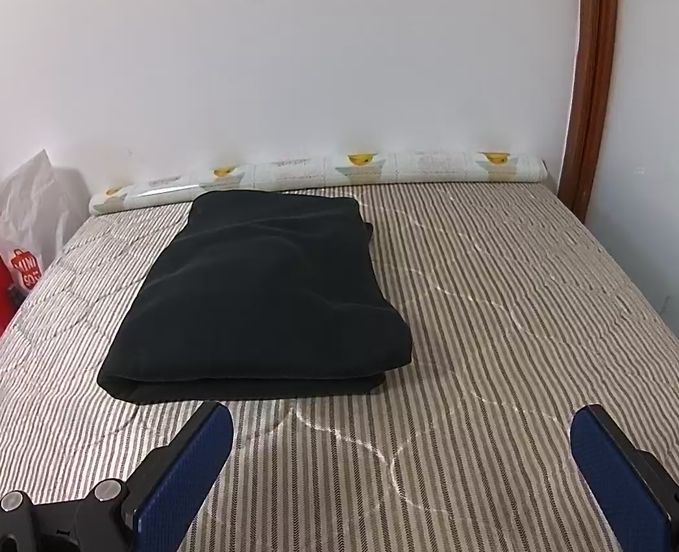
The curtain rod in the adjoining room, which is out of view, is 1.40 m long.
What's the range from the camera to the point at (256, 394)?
It's roughly 315 millimetres from the lens.
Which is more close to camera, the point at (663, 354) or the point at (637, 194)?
It's the point at (663, 354).
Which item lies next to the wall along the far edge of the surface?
A long, pale roll with a printed pattern lies next to the wall.
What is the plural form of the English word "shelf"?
The plural form of "shelf" is "shelves".
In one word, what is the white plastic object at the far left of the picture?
Bag
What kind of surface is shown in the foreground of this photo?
It is a quilted fabric surface with narrow light and dark stripes.
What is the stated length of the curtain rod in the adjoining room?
1.40 m
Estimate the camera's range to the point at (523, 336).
The point at (523, 336) sits about 355 millimetres away.
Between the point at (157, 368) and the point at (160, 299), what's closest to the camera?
The closer one is the point at (157, 368).
